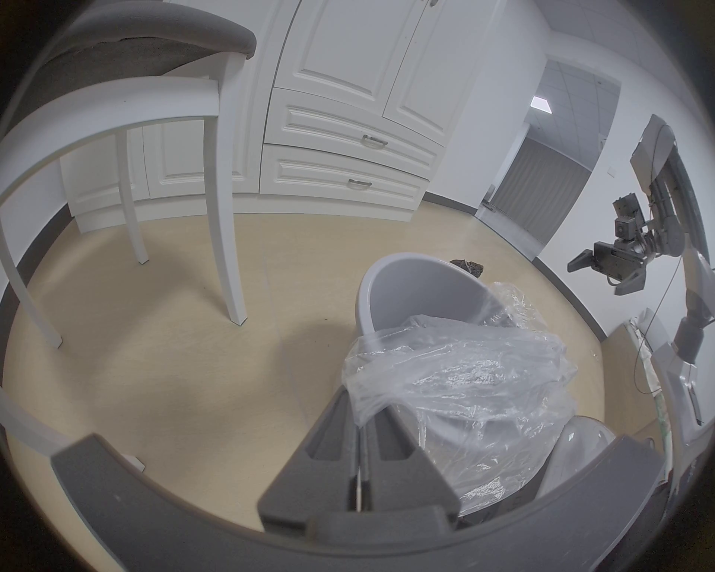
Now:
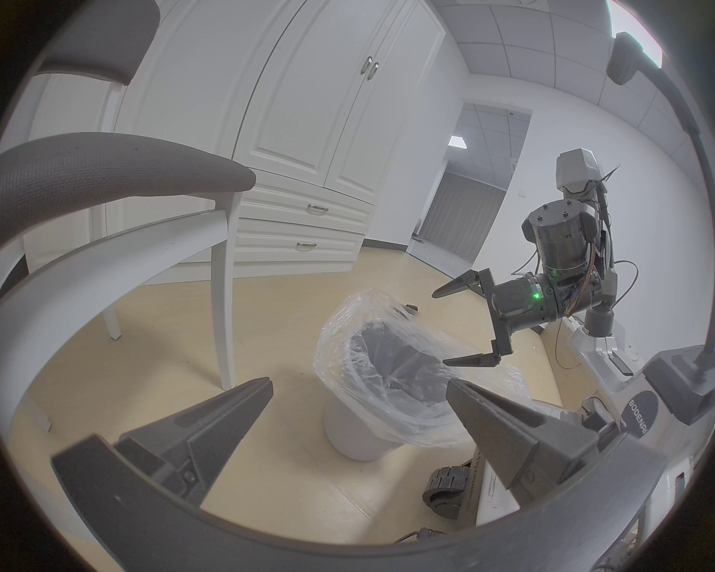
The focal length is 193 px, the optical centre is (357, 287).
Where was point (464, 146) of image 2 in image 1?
[548, 111]
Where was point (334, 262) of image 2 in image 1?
[391, 208]
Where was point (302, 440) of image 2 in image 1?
[302, 398]
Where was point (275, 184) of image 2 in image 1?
[324, 109]
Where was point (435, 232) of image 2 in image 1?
[508, 204]
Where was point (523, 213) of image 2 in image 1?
[610, 195]
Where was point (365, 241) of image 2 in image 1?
[430, 195]
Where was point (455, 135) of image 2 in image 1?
[538, 96]
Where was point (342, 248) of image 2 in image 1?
[401, 193]
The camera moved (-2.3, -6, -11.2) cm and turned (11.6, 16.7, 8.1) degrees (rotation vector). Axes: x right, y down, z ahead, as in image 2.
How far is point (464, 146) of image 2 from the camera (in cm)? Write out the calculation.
Match in image 1: (548, 111)
Lens distortion: too large to triangulate
Estimated depth ≈ 369.6 cm
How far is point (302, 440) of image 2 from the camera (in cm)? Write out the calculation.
Match in image 1: (302, 398)
Lens distortion: too large to triangulate
Estimated depth ≈ 32.4 cm
